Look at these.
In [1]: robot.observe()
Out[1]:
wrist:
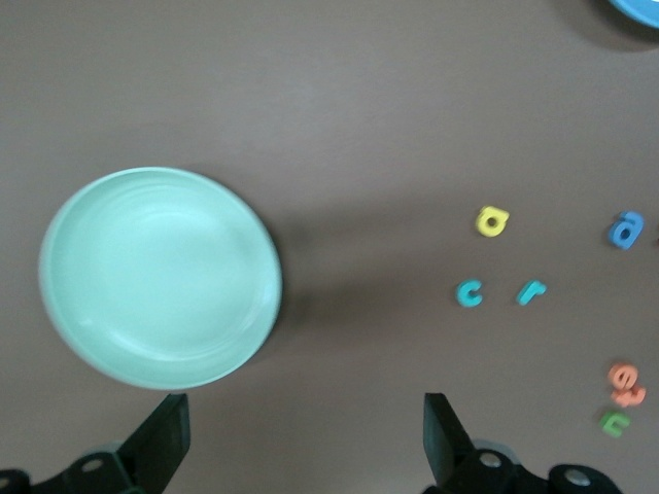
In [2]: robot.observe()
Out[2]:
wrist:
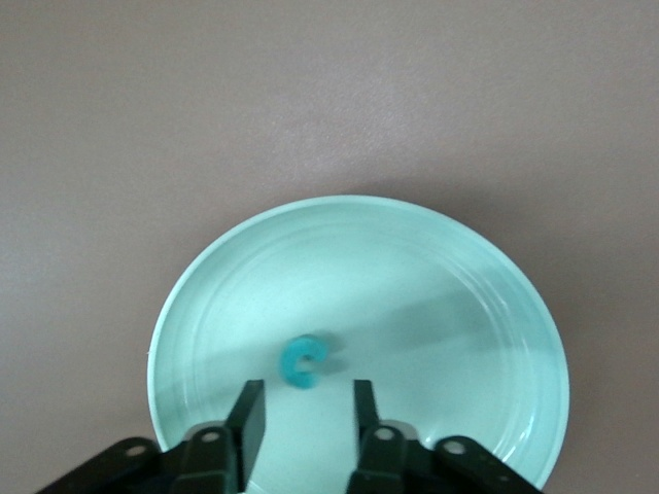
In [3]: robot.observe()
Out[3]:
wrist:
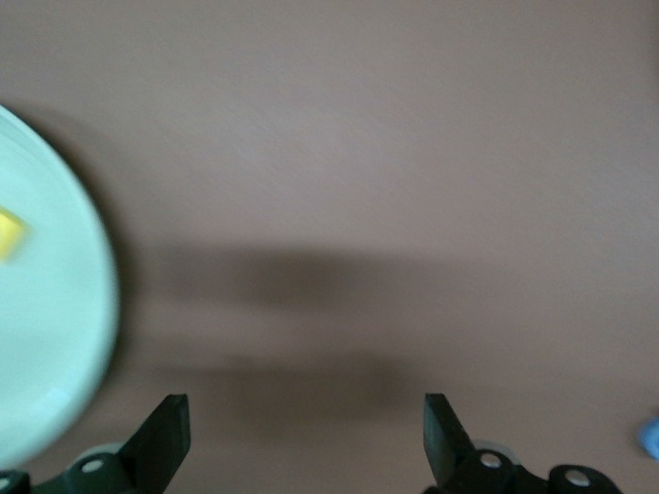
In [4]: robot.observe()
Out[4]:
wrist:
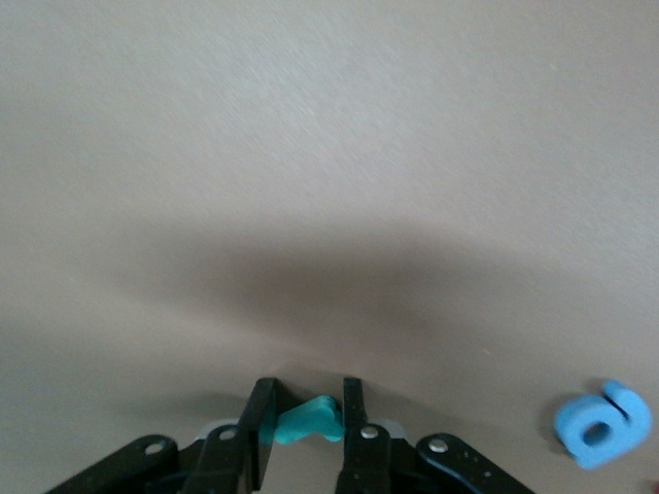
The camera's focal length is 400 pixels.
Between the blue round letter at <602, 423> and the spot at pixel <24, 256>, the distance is 0.232m.
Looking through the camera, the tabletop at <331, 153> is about 0.143m away.
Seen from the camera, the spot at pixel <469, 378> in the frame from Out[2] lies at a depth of 0.193m.
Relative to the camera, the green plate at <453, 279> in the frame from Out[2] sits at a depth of 0.183m.
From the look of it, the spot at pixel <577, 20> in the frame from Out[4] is 0.134m from the camera.
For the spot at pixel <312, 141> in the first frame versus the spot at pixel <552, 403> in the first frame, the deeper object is the spot at pixel <552, 403> in the first frame.
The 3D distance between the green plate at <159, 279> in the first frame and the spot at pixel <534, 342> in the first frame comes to 0.370m.
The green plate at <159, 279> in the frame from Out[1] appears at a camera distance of 0.357m.
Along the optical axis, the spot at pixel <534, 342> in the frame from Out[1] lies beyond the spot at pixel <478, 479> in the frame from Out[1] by 0.305m.
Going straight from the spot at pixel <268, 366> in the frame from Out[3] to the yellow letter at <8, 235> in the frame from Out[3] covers 0.146m.
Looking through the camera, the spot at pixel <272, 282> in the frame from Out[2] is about 0.193m away.
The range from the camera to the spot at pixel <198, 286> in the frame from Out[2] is 0.184m.
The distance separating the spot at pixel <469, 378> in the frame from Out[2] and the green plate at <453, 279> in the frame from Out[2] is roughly 0.051m.
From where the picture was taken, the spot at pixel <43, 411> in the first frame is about 0.384m away.
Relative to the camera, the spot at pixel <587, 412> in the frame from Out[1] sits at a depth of 0.422m.
